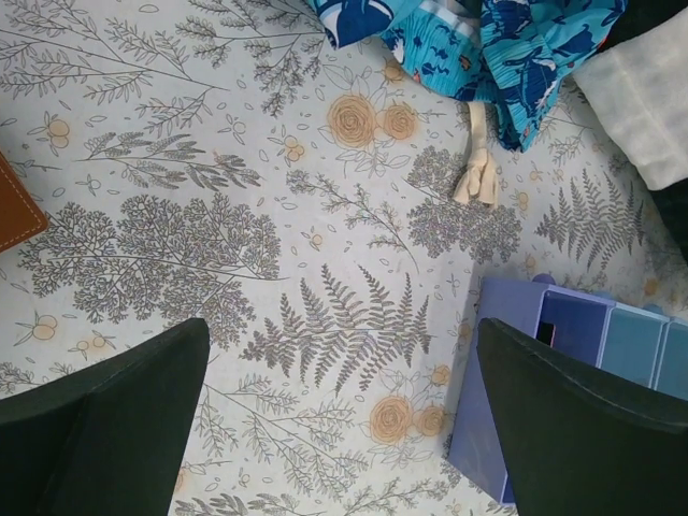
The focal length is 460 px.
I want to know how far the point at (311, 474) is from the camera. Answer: Approximately 34.9 centimetres
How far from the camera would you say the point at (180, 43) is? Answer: Approximately 29.7 centimetres
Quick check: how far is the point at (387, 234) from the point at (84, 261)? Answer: Approximately 21.0 centimetres
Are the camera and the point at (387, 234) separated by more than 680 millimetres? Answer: No
